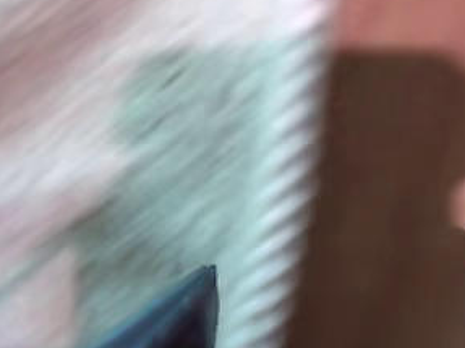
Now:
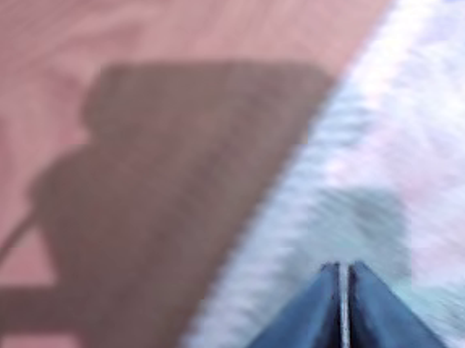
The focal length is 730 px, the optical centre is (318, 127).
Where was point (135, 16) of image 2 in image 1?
out of view
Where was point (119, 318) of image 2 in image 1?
out of view
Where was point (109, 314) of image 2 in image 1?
out of view
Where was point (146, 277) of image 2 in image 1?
out of view
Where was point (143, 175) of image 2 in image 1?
out of view
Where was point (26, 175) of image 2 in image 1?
out of view
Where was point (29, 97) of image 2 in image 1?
out of view
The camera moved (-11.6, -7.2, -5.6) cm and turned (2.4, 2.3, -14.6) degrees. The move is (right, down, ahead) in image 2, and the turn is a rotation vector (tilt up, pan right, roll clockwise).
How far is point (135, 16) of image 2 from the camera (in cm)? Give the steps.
Match in image 1: out of view, so can't triangulate
Estimated depth ≈ 27.3 cm
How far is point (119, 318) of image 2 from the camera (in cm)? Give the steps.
Match in image 1: out of view, so can't triangulate
Estimated depth ≈ 24.5 cm
